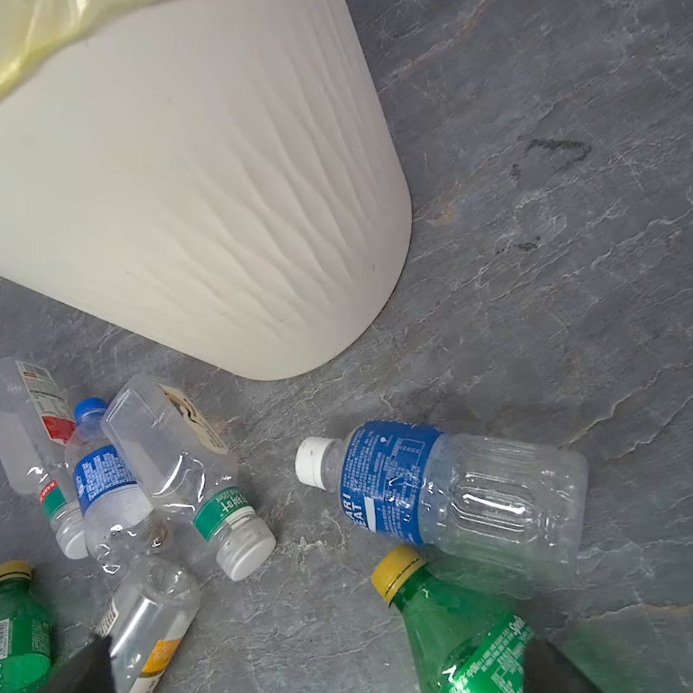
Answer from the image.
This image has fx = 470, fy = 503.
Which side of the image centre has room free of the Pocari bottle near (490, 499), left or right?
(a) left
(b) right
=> a
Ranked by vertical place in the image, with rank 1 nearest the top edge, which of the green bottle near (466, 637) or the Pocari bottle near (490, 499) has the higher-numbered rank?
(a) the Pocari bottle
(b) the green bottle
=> b
